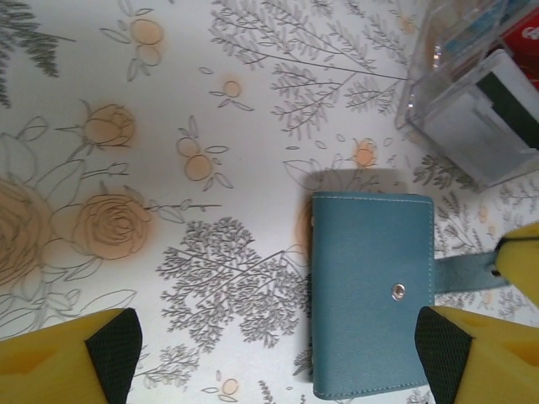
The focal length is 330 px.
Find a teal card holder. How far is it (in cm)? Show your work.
Pixel: (376, 273)
Edge pixels: (409, 195), (409, 387)
Apparent span = 387 - 195 = 192 px
Real span ≈ 10.5 cm
Depth = focal length × real span / apparent span = 330 × 10.5 / 192 = 18.0 cm
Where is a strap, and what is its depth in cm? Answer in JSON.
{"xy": [457, 277], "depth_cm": 21.0}
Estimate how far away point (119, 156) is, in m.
0.132
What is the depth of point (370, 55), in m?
0.206
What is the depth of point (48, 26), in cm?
12.2
